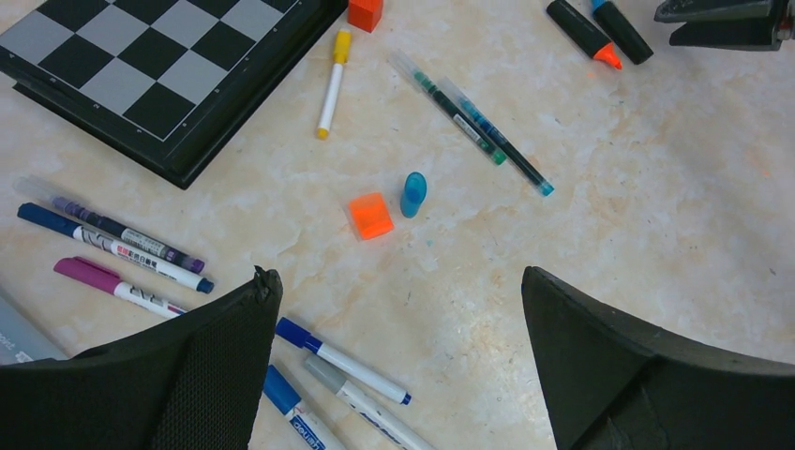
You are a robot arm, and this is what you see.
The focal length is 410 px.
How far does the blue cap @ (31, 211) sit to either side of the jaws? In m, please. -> 0.255 m to the left to line up with the blue cap @ (31, 211).
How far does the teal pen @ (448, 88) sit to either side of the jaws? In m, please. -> 0.040 m to the right to line up with the teal pen @ (448, 88).
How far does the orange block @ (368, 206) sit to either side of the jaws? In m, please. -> 0.027 m to the left to line up with the orange block @ (368, 206).
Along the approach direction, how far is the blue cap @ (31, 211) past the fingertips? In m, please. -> About 0.102 m, forward only.
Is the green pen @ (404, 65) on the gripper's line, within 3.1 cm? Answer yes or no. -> No
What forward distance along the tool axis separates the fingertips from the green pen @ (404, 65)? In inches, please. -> 10.8 in along the approach axis.
